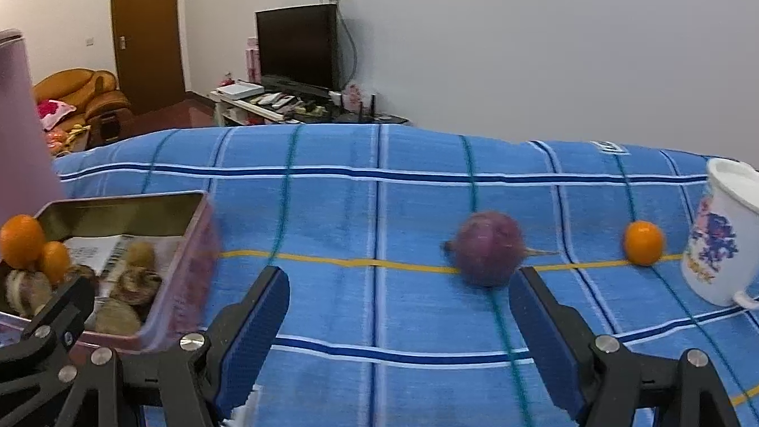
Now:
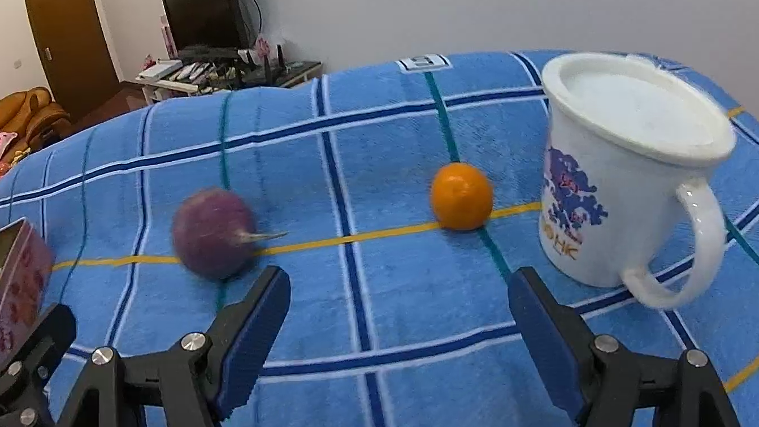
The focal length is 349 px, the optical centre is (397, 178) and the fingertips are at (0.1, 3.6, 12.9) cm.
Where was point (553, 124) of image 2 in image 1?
[714, 197]
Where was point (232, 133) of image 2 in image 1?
[480, 170]
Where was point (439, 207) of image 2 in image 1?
[633, 249]
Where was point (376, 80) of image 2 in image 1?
[585, 154]
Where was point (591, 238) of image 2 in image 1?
[725, 268]
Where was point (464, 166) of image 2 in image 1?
[647, 223]
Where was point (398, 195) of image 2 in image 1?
[599, 239]
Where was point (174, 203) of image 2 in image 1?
[417, 218]
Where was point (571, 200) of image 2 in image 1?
[718, 244]
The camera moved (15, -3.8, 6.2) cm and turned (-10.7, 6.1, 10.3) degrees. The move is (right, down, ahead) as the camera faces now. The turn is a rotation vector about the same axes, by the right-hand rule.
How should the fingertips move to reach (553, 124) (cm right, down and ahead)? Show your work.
Match in image 1: (714, 197)
Lens distortion: too large to triangulate
Depth ≈ 14.1 cm
Right of the camera ≈ 6.9 cm
Down from the camera ≈ -2.4 cm
From the fingertips = (right, down, depth) − fingertips = (6.9, -2.4, 14.1) − (0.1, 3.6, 12.9) = (6.8, -6.0, 1.2) cm
Between the fingers? no
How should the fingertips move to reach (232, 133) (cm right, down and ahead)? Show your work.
Match in image 1: (480, 170)
Lens distortion: too large to triangulate
Depth ≈ 22.5 cm
Right of the camera ≈ -11.7 cm
Down from the camera ≈ -3.2 cm
From the fingertips = (right, down, depth) − fingertips = (-11.7, -3.2, 22.5) − (0.1, 3.6, 12.9) = (-11.8, -6.8, 9.6) cm
Between the fingers? no
